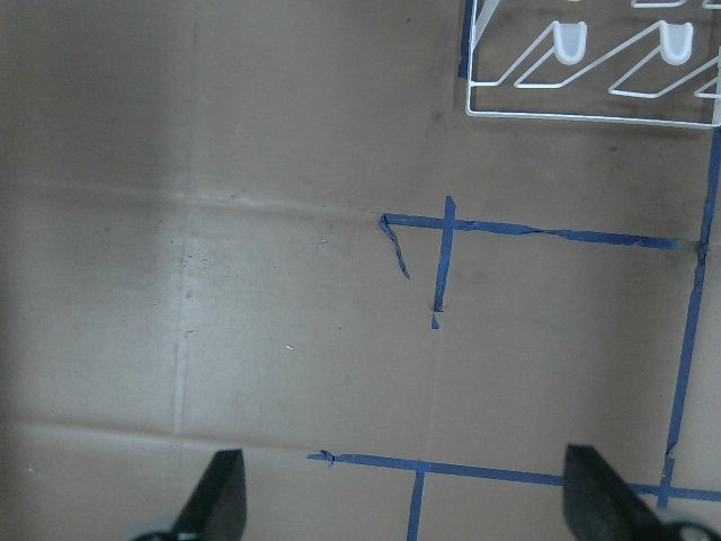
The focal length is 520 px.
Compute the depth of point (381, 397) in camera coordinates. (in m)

approx. 0.514 metres

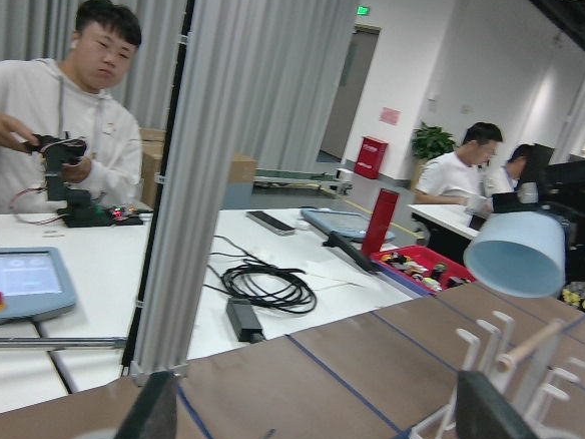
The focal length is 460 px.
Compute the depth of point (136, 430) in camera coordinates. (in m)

approx. 0.111 metres

